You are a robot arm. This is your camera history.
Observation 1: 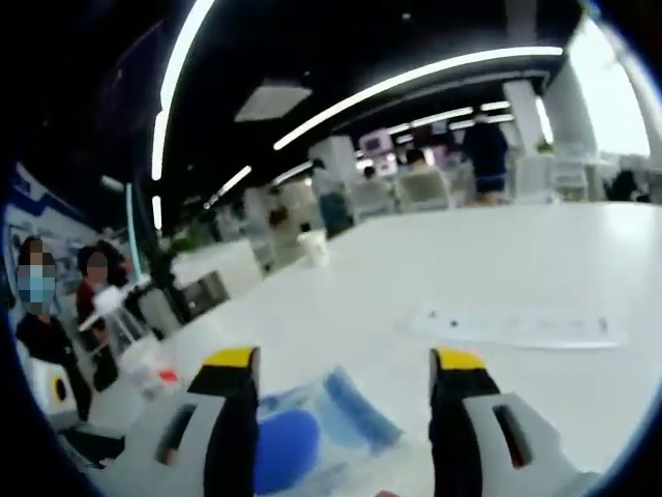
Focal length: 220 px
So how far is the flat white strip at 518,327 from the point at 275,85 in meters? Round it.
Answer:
about 3.1 metres
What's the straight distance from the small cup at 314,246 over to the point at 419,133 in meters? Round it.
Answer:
about 2.9 metres
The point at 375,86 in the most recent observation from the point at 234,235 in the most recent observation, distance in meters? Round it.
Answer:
about 4.2 metres
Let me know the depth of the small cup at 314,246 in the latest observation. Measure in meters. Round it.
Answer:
about 0.5 metres
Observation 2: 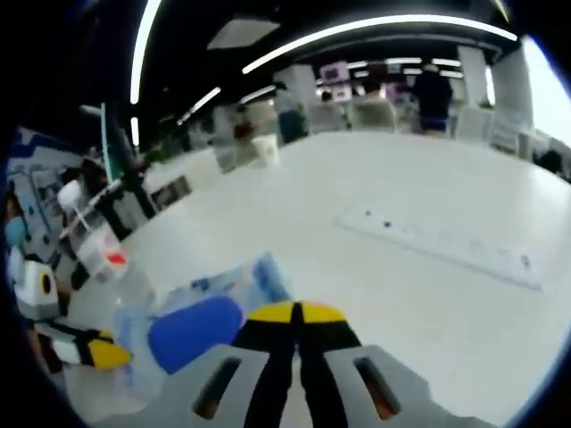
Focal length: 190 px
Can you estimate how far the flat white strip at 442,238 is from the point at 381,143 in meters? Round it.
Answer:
about 0.5 metres
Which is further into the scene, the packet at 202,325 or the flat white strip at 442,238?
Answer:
the flat white strip
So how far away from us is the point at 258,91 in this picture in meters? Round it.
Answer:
about 4.3 metres
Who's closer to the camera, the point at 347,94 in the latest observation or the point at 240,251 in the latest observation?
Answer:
the point at 240,251 in the latest observation
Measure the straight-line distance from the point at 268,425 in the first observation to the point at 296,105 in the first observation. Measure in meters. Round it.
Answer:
about 3.8 metres
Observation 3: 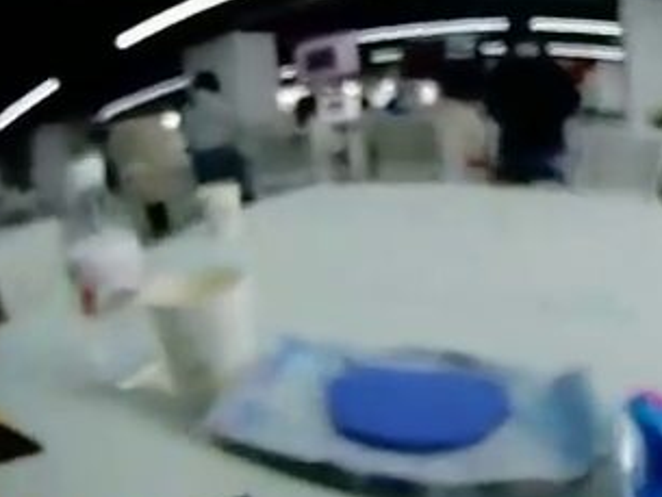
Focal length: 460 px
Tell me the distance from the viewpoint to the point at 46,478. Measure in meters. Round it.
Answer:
about 0.2 metres
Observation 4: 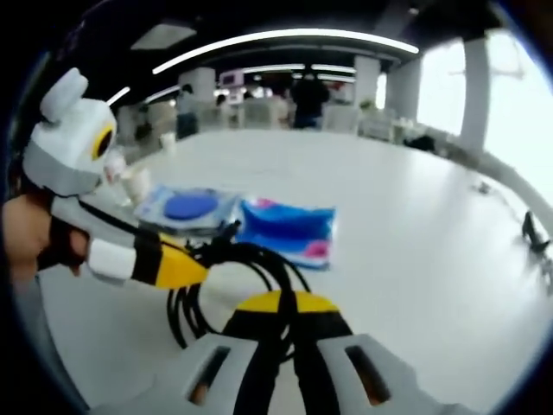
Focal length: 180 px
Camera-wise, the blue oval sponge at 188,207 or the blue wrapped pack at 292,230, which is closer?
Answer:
the blue wrapped pack
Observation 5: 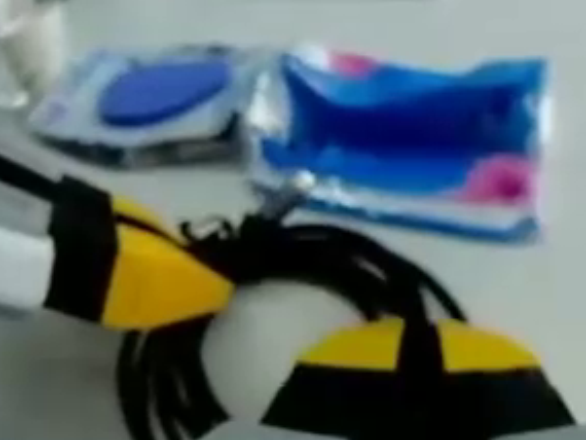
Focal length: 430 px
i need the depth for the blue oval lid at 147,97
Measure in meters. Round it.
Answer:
about 0.3 metres
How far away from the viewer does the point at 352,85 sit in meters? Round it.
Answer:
about 0.2 metres
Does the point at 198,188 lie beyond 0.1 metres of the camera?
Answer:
yes
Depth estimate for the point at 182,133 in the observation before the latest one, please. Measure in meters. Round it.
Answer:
about 3.0 metres
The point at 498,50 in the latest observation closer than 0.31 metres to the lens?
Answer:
yes
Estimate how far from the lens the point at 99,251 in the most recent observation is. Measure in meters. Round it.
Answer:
about 0.1 metres
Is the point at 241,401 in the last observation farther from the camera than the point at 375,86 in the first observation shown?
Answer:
no
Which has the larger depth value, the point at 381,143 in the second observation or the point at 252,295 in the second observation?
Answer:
the point at 381,143 in the second observation
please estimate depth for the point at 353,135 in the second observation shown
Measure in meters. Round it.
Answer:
about 0.7 metres
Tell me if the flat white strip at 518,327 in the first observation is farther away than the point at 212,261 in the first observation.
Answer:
no
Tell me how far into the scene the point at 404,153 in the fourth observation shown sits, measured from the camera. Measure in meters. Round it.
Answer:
about 0.7 metres
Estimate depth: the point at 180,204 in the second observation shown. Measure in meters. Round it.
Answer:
about 0.5 metres
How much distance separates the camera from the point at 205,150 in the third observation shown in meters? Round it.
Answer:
about 3.5 metres
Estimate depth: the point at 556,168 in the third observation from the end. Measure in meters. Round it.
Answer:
about 2.4 metres
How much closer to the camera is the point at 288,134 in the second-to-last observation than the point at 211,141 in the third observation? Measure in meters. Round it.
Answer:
2.7 metres
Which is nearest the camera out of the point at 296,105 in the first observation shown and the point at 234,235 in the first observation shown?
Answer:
the point at 296,105 in the first observation shown
